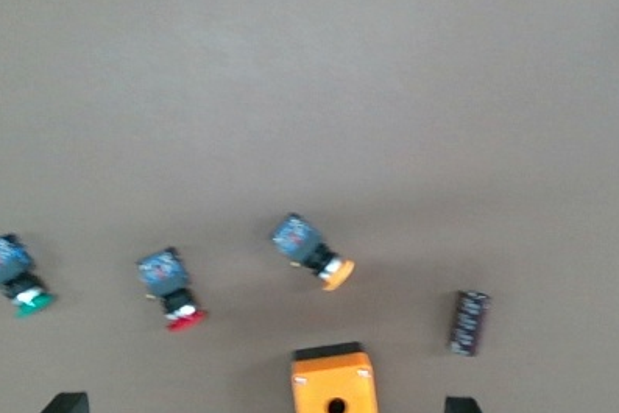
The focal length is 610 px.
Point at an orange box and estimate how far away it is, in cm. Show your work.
Pixel: (331, 376)
Edges: (295, 401), (374, 390)
Size in the image = √((374 − 295)² + (401 − 390)²) = 80 px
Actual size ≈ 7.5 cm
Distance from the camera = focal length × actual size ÷ size in the image = 610 × 7.5 ÷ 80 = 57.2 cm
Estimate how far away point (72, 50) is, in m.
0.58
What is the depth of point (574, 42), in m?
0.60
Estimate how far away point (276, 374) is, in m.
0.62
